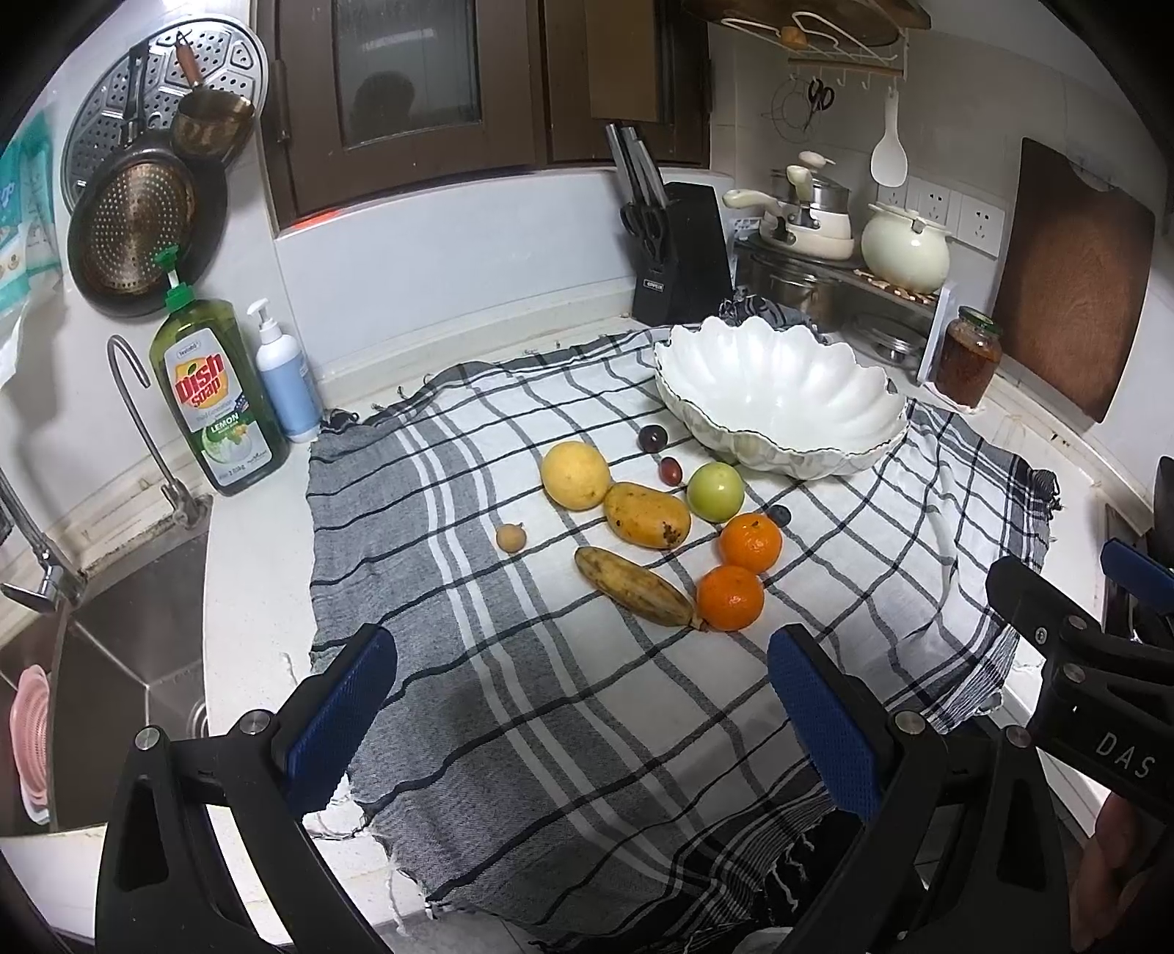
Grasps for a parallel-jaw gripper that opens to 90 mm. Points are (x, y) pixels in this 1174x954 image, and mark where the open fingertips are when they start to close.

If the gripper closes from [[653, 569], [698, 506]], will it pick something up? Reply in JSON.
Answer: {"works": false, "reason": "off_balance"}

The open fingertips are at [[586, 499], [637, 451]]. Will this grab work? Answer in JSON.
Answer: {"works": false, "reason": "finger_hits_object"}

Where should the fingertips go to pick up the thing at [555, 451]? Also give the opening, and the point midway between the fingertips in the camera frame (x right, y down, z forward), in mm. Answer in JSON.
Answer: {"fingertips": [[560, 518], [610, 463]], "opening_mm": 78, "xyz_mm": [4, -7, 372]}

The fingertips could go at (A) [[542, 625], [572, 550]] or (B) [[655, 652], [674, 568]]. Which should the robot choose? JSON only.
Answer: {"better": "B", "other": "slips"}

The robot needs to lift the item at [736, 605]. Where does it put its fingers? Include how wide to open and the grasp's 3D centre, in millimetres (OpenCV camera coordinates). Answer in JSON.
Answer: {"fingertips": [[655, 637], [668, 578]], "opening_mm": 50, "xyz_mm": [55, 75, 302]}

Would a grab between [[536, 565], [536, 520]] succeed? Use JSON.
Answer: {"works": false, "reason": "slips"}

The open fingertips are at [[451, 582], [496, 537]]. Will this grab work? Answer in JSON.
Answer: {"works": false, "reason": "finger_hits_object"}

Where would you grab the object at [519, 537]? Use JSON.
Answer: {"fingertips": [[486, 566], [536, 522]]}

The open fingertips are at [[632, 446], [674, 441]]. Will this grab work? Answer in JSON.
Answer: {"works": true}

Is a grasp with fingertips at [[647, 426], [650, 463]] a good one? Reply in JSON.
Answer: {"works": true}

